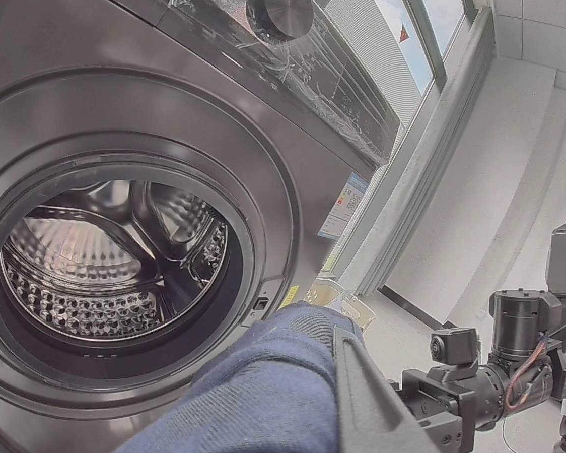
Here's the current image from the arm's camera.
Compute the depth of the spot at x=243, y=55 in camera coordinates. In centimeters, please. 19.7
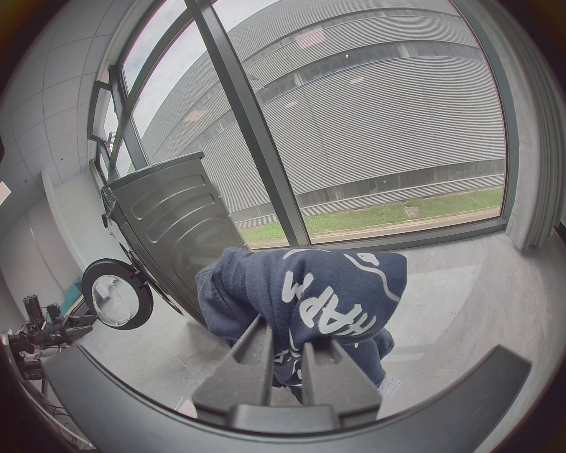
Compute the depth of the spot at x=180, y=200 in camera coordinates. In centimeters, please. 46.7
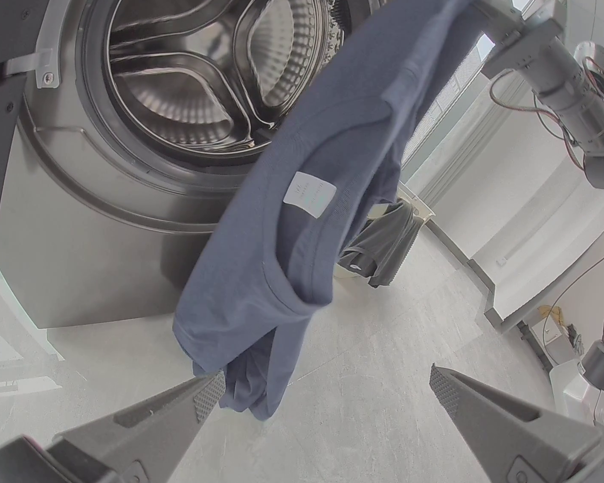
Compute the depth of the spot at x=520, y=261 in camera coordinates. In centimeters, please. 156.4
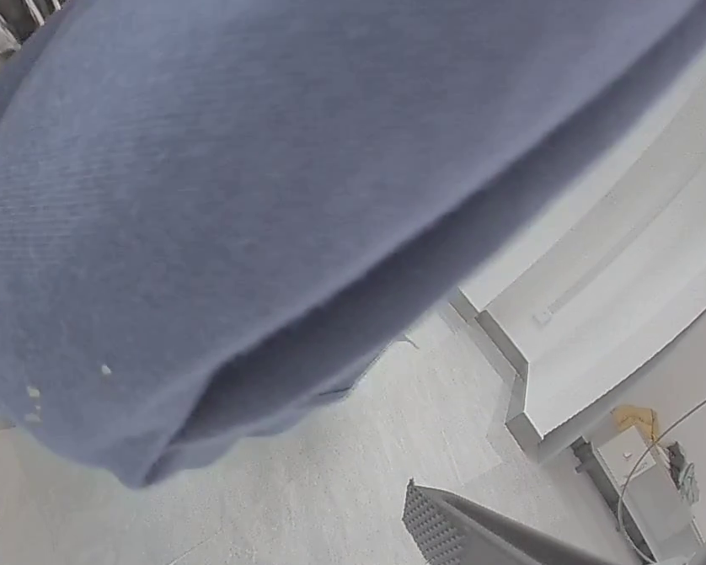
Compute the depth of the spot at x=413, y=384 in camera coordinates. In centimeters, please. 137.2
